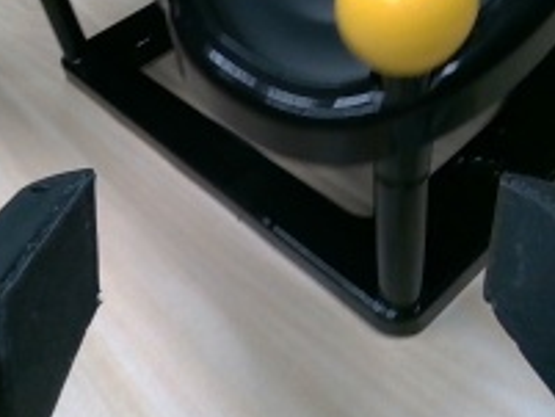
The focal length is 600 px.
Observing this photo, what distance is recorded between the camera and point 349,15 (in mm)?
134

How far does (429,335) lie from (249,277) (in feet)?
0.241

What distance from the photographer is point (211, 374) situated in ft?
0.746

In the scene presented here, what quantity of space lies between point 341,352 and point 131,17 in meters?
0.261

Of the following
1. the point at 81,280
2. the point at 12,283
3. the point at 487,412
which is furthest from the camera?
the point at 487,412

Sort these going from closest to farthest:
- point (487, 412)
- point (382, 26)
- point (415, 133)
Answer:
point (382, 26), point (415, 133), point (487, 412)

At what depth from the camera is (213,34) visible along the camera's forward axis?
17.5 cm

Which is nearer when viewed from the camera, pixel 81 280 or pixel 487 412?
pixel 81 280

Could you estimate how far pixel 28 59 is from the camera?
38.8cm

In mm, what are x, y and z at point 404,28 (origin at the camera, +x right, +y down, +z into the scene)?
(27, -39, 130)

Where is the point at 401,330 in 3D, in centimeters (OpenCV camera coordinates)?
(4.4, 4.3, 22.3)

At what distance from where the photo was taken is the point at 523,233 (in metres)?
0.092

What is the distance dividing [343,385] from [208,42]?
0.127 metres

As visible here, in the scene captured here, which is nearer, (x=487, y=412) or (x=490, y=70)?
(x=490, y=70)

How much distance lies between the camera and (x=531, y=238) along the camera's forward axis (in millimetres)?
90

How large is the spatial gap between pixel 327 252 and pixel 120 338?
0.295 feet

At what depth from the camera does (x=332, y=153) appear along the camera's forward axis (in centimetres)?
16.3

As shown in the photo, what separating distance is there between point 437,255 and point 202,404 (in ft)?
0.338

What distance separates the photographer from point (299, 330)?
235 millimetres

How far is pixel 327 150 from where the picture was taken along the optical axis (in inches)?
6.41

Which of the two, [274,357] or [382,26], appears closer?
[382,26]

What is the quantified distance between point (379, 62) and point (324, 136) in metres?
0.028

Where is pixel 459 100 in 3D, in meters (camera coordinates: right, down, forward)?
(0.045, -0.027, 0.152)
